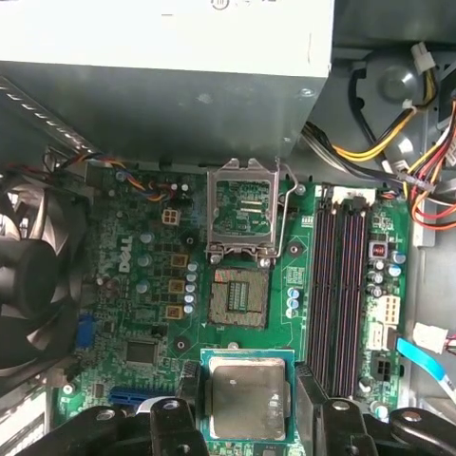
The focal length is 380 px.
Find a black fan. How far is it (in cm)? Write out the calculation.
Location: (14, 286)
Opposite edges: (14, 388), (33, 176)
Span in pixels = √((33 − 14)² + (388 − 176)²) = 213 px
Real span ≈ 9.6 cm
Depth = focal length × real span / span in pixels = 380 × 9.6 / 213 = 17.1 cm
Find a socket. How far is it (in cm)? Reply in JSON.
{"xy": [240, 297], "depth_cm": 26.8}
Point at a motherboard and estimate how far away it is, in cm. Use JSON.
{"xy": [138, 257], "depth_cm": 27.4}
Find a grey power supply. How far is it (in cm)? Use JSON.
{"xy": [157, 48], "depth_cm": 13.5}
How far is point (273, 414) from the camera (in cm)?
14.8
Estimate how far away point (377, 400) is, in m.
0.260
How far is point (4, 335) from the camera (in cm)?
16.9
